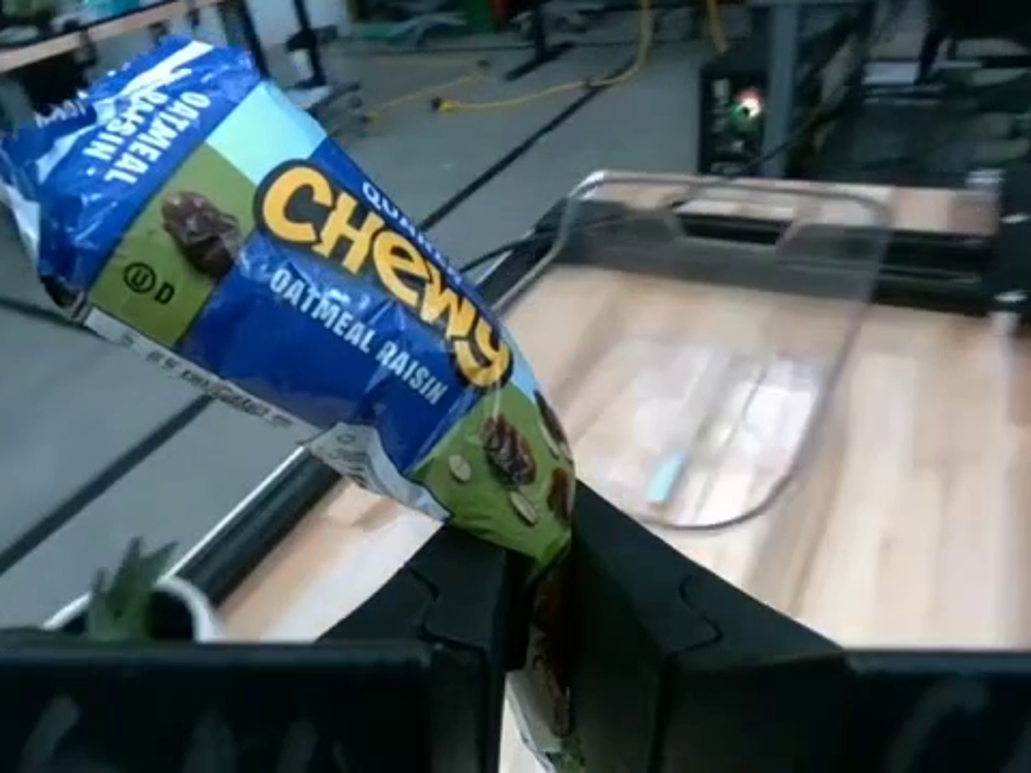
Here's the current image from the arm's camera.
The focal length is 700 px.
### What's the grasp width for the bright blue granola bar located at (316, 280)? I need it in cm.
2.8 centimeters

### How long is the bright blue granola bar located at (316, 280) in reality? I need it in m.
0.071 meters

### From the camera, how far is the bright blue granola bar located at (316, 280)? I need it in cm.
7.1 centimeters

